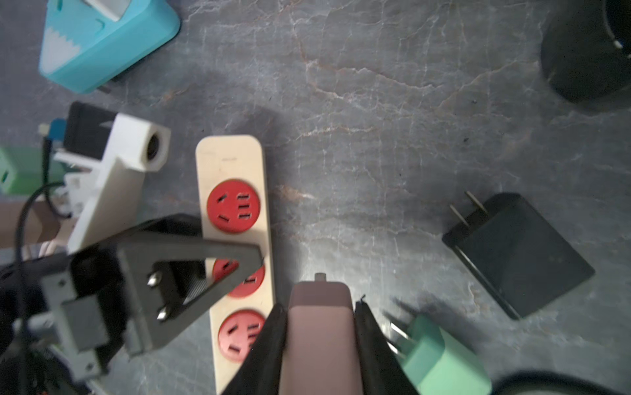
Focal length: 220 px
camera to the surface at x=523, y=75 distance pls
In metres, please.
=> Looks like 0.143 metres.
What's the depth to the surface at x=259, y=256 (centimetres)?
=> 15.6 centimetres or so.
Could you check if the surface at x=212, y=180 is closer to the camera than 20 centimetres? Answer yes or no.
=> yes
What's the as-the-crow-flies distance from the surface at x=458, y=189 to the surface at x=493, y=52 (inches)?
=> They're about 3.4 inches apart.
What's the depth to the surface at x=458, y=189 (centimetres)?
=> The camera is 15.6 centimetres from the surface at x=458, y=189.
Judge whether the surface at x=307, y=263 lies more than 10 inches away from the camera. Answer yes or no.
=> no
